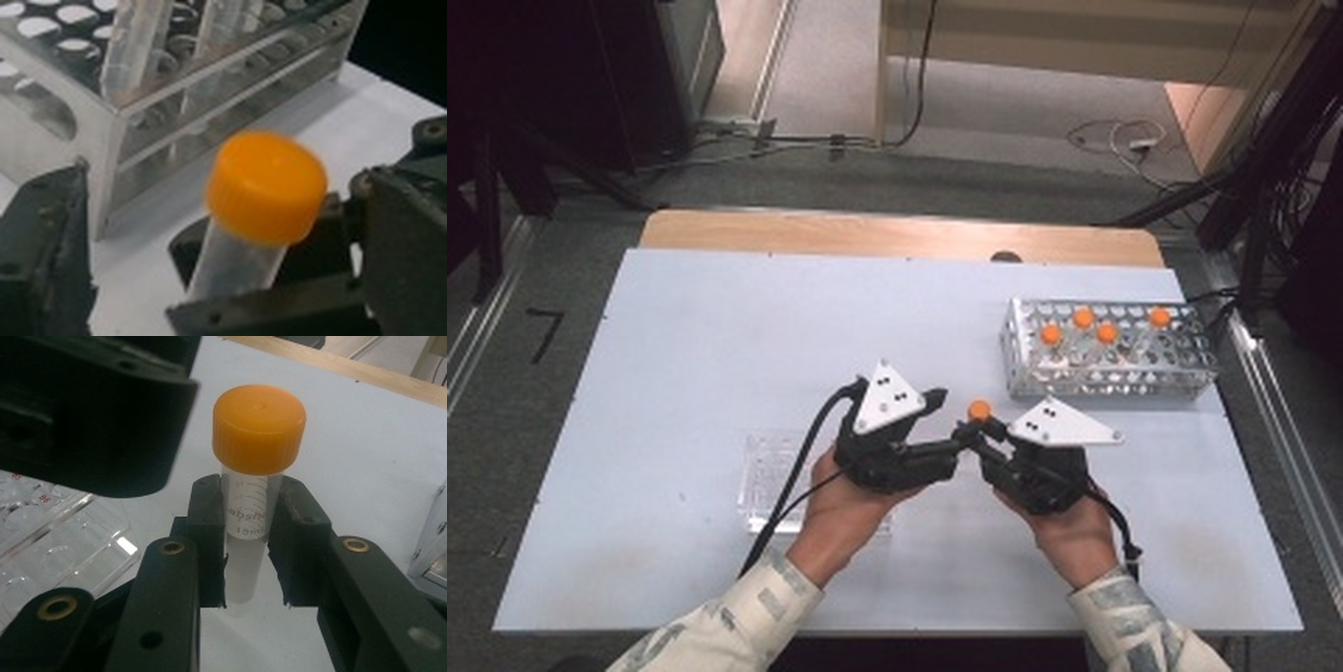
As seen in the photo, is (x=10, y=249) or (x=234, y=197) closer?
(x=10, y=249)

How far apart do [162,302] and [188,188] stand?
0.256 feet

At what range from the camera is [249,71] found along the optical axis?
334 millimetres

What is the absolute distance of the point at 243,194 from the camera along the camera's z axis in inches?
4.51

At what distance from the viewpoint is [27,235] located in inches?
3.25

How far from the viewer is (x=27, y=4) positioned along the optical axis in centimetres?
29.0

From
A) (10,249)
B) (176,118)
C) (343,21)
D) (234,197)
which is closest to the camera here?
(10,249)

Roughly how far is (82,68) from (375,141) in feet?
0.69

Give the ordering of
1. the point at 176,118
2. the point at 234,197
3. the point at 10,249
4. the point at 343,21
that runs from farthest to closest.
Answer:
the point at 343,21 > the point at 176,118 > the point at 234,197 > the point at 10,249

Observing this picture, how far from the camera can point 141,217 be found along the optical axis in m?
0.30

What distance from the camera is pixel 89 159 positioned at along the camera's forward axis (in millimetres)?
264

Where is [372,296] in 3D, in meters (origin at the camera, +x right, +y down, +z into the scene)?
(0.028, 0.024, 0.121)

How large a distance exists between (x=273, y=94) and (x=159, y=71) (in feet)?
0.38

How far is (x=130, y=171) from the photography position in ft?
0.92

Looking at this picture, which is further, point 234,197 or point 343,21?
point 343,21

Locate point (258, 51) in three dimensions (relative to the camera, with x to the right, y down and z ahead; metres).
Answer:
(0.017, -0.059, 0.333)

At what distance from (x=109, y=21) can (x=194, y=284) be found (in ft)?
0.63

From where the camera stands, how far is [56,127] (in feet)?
0.90

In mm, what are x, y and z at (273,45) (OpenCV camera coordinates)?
(25, -64, 344)

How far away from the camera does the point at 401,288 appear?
3.67 inches

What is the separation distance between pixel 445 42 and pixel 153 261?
2.742ft

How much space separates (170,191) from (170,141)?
3.8cm
